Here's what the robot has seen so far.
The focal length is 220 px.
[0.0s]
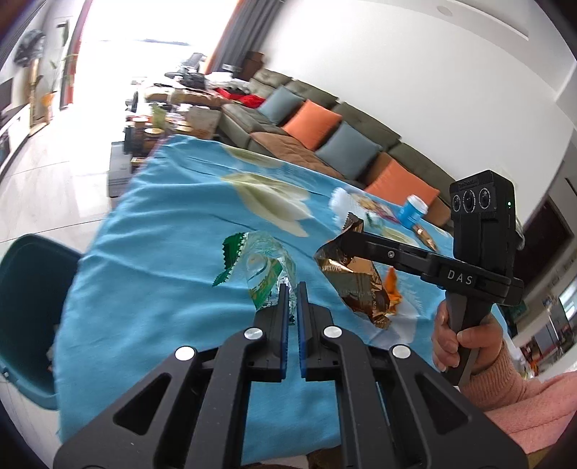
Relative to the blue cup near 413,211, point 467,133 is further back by 27.6 inches.
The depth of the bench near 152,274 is 5.9 inches.
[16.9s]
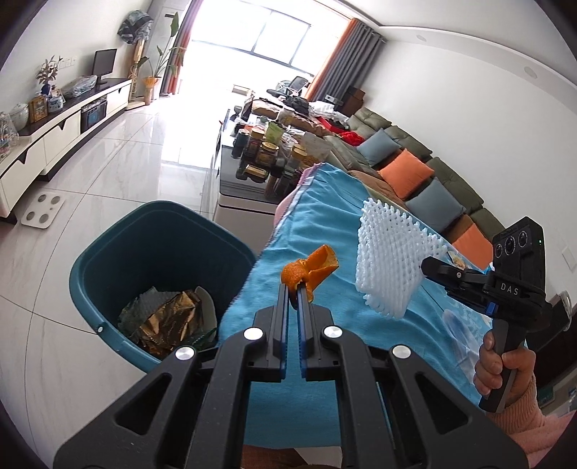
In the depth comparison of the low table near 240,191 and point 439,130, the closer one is the low table near 240,191.
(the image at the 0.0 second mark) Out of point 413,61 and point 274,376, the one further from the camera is point 413,61.
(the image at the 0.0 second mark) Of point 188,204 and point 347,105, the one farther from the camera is point 347,105.
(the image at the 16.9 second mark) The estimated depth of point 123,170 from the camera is 44.5 inches.
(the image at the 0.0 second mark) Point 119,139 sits 32.8 inches from the camera.
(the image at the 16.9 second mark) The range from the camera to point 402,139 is 78.5 inches.
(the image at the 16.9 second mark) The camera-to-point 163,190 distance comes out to 46.8 inches.
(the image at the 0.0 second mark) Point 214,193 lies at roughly 10.0 inches from the camera.
